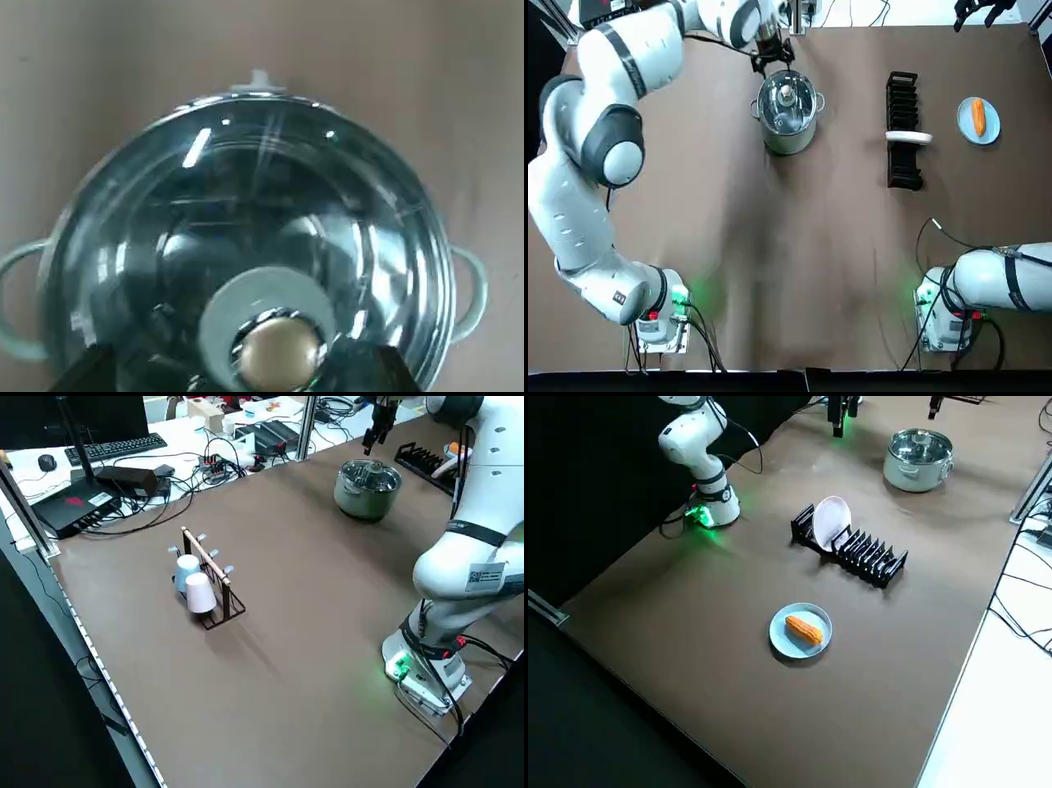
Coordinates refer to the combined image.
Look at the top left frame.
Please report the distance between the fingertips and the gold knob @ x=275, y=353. roughly 4.4 cm
